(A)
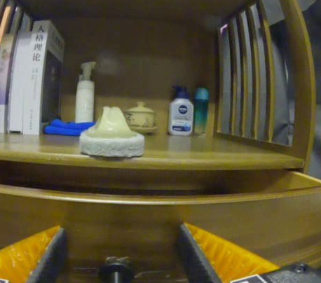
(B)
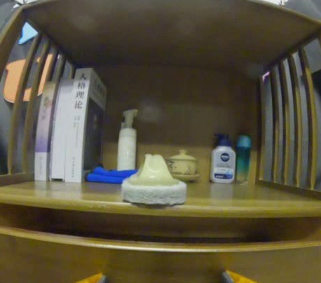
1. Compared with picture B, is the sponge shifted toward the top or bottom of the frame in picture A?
Top.
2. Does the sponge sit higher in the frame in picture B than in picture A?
No.
